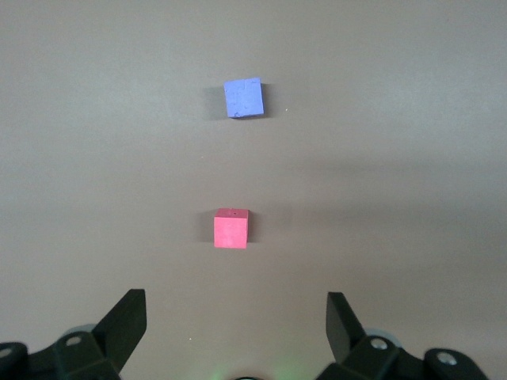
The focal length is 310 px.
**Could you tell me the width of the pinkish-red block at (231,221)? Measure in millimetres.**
63 millimetres.

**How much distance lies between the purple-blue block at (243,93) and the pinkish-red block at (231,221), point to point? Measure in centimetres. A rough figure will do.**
23 centimetres.

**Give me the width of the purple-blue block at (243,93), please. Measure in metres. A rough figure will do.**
0.06 metres.

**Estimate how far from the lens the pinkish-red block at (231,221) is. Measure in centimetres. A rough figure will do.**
56 centimetres.

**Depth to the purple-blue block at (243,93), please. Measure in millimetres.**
513 millimetres.

